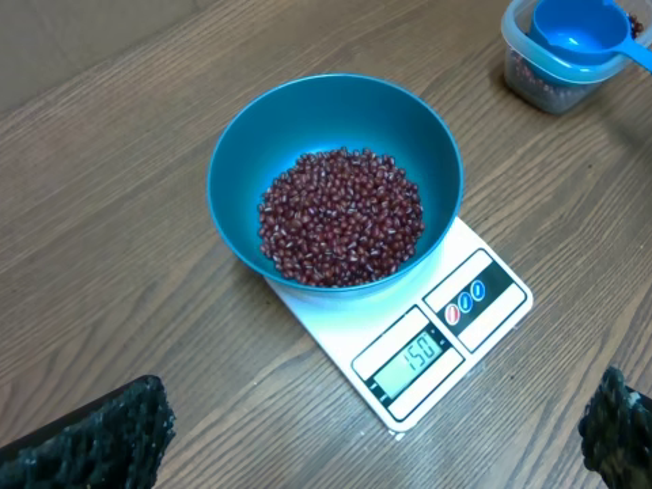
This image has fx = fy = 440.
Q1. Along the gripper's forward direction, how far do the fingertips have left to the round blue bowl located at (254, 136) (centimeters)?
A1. 25.6 cm.

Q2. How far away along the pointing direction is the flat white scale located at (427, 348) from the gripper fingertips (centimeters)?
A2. 19.0 cm.

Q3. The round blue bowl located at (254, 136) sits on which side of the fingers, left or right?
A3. Left.

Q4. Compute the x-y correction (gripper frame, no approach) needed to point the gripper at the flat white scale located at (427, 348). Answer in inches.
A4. 1.2 in to the right and 5.5 in down.

